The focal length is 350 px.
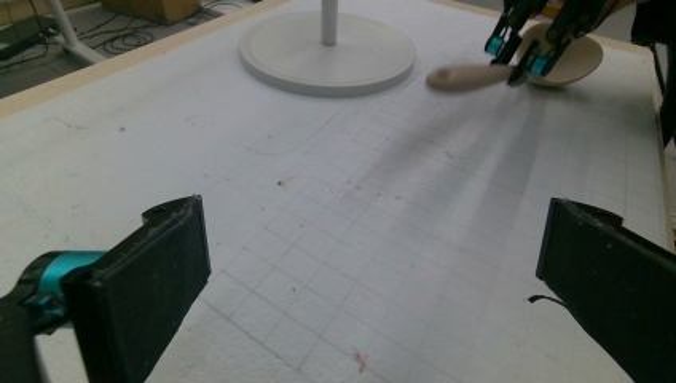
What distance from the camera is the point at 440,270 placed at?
0.21 meters

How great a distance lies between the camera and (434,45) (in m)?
0.48

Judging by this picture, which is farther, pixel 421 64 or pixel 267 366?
pixel 421 64

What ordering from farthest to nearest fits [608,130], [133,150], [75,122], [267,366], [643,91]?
1. [643,91]
2. [608,130]
3. [75,122]
4. [133,150]
5. [267,366]

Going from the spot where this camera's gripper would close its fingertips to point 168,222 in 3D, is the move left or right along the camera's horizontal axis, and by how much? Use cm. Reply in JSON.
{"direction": "left", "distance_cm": 4.8}

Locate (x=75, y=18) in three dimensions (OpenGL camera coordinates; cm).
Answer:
(-150.6, 99.4, -197.7)

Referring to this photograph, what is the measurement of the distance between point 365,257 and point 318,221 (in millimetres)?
43

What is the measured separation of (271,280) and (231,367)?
51 millimetres

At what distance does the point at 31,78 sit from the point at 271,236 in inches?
76.81

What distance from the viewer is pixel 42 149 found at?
272 mm

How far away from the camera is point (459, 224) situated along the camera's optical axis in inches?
9.57

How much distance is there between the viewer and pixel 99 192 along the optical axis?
9.54 inches

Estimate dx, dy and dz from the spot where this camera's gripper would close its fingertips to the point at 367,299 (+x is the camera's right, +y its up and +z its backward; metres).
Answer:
(0.007, -0.055, -0.084)

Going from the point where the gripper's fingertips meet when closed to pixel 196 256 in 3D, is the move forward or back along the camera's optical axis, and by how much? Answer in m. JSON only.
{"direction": "back", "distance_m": 0.023}

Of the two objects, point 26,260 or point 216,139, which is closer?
point 26,260

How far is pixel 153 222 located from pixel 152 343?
1.00 inches

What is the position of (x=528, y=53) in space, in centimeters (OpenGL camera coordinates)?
(16.4, 11.7, -29.2)

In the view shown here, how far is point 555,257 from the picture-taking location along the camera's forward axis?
84mm

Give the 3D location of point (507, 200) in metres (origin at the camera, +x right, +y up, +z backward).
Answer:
(0.131, -0.007, -0.264)

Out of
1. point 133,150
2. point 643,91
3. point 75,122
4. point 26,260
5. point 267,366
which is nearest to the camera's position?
point 267,366

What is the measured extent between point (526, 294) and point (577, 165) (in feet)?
0.53

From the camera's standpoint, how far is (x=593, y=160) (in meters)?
0.31

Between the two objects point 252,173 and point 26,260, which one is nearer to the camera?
point 26,260

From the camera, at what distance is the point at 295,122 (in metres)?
0.32

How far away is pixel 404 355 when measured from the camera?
0.574 ft

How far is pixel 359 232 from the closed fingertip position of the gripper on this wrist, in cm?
12.1

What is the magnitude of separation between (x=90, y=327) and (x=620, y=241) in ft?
0.32
